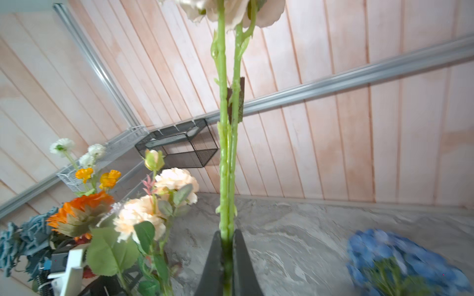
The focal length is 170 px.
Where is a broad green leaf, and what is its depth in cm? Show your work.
Location: (181, 194)
Edges: (173, 201), (192, 186)
Size in the image = √((192 - 173)² + (201 - 186)²) = 24 px
Physical size ≈ 3.8 cm
Depth = focal length × physical size / size in the image = 170 × 3.8 / 24 = 26.9 cm
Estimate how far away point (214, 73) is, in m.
0.556
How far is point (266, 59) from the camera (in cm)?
46.2
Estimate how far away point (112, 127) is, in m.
0.788
